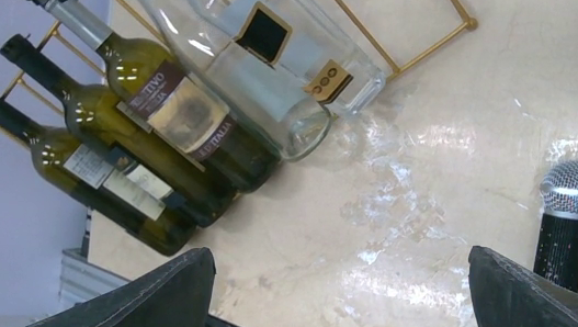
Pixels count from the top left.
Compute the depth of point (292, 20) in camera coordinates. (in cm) 39.6 cm.
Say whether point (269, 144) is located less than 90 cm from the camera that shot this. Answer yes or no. Yes.
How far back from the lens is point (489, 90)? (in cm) 45.8 cm.
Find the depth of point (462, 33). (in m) 0.479 m.
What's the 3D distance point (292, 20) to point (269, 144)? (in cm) 20.2 cm.
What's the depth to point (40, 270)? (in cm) 87.6 cm.
